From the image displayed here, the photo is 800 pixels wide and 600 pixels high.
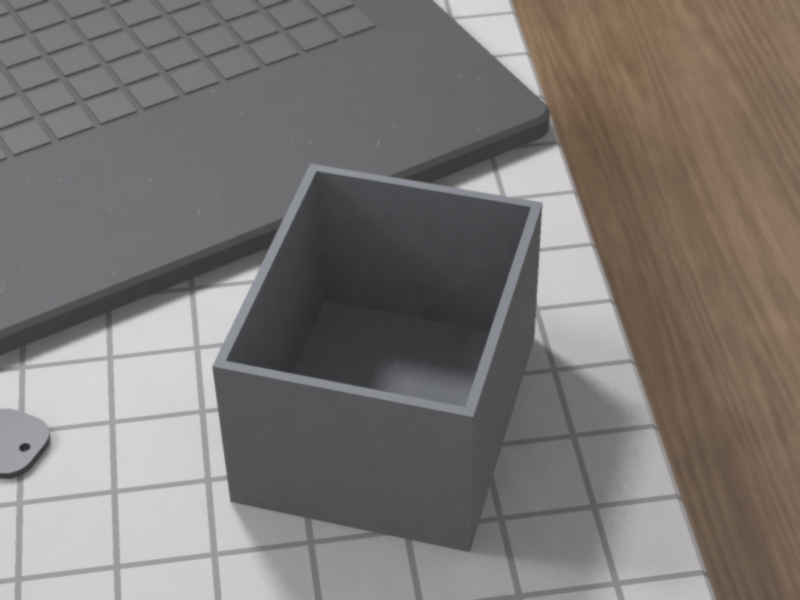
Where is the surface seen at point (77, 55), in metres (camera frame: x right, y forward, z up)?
(-0.138, 0.721, 0.105)

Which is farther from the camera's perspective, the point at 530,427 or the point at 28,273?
the point at 28,273

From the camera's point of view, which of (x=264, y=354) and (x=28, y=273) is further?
(x=28, y=273)

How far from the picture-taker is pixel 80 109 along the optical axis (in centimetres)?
69.4

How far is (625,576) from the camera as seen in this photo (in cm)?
53.8

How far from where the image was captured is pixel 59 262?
2.064 ft

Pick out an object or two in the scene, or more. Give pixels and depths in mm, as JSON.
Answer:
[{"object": "bin", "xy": [385, 326], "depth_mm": 616}]

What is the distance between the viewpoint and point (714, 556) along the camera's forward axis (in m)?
1.339

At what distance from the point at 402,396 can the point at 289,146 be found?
0.652ft

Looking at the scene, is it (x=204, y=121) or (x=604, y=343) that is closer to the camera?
(x=604, y=343)

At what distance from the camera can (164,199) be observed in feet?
2.146

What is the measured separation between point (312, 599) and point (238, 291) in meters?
0.145

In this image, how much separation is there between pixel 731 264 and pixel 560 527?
106.7 cm

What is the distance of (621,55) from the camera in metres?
1.820

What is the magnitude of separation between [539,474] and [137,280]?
0.552ft

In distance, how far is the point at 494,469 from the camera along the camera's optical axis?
0.569 meters

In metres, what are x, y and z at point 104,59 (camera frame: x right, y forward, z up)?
(-0.126, 0.719, 0.103)

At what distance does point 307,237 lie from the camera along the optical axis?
586mm
